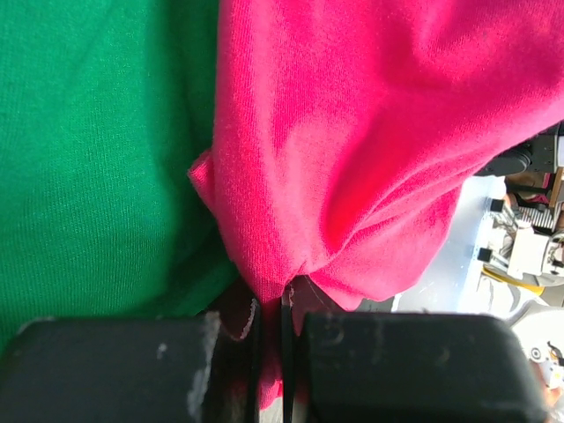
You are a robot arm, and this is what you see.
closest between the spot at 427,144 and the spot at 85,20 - The spot at 85,20.
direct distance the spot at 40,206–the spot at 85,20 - 2in.
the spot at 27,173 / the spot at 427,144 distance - 5in.
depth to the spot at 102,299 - 4in.
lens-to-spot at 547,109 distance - 5in.
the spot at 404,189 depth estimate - 5in.
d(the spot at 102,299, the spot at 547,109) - 7in.
